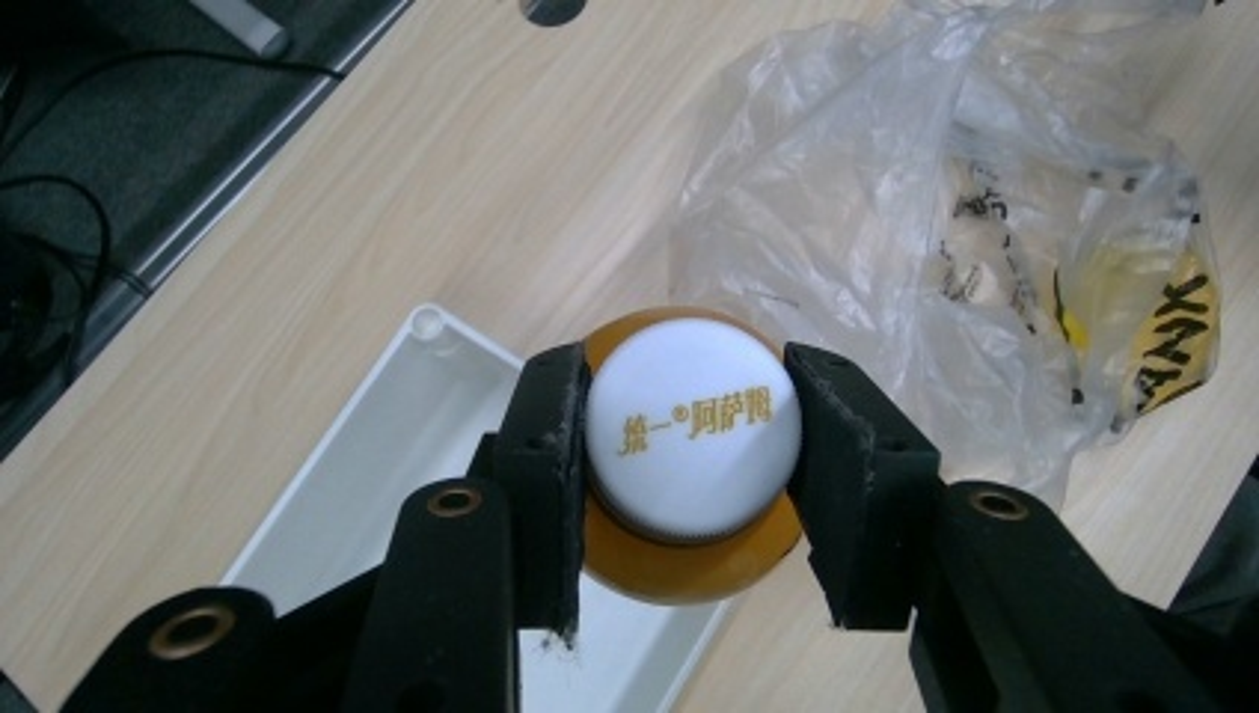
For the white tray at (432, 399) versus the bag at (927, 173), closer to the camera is the bag.
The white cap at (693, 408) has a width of 3 cm.
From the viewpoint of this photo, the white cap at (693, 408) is 9 cm away.
